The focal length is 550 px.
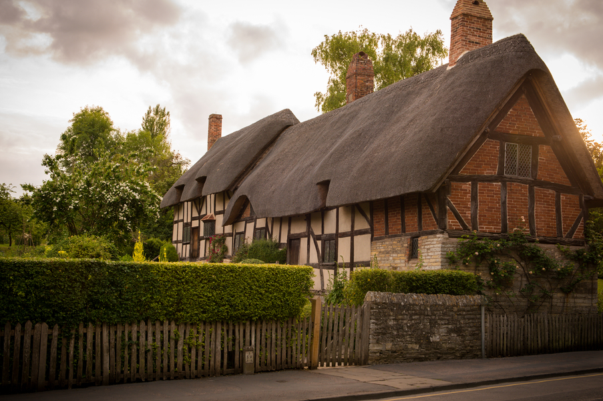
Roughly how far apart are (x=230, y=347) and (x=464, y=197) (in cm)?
720

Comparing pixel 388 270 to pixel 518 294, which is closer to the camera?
pixel 388 270

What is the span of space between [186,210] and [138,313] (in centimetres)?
2076

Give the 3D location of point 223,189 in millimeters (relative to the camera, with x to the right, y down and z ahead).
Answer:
(-3244, -442, 22975)

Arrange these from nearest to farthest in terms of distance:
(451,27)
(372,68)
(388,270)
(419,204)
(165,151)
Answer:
(388,270)
(419,204)
(451,27)
(372,68)
(165,151)

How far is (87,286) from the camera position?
27.2ft

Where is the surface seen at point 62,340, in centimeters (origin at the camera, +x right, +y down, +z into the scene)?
(-346, 203, 800)

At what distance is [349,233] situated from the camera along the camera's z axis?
1625 cm

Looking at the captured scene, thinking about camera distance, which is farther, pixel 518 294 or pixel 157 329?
pixel 518 294

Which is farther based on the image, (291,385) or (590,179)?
(590,179)

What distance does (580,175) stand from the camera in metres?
15.2

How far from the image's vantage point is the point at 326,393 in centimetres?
788

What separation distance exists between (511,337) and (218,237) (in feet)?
47.4

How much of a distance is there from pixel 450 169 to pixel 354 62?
12.4 metres

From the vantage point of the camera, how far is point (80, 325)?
8.19m

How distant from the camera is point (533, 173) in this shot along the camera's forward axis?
48.1 feet

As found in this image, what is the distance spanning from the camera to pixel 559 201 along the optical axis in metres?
14.9

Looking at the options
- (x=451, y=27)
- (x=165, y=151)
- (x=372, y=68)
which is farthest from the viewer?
(x=165, y=151)

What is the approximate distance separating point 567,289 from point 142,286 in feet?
36.8

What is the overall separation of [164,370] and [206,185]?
16589 mm

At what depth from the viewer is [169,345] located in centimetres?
899

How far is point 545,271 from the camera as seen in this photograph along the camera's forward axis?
14.2 m

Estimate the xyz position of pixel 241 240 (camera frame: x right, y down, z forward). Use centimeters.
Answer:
(-246, 164, 2259)
